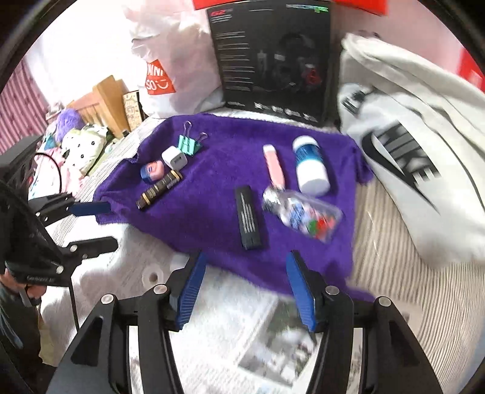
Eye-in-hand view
As for the newspaper-covered worktop located at (249,318) and the teal binder clip located at (189,145), the farther away is the teal binder clip.
As for the small round blue tin located at (152,171) and the flat black ribbed case located at (249,217), the farther away is the small round blue tin.
As for the white bottle located at (311,165) and the pink slim bar located at (274,165), the farther away is the pink slim bar.
The dark tube located at (158,189) is at a depth of 24.2 cm.
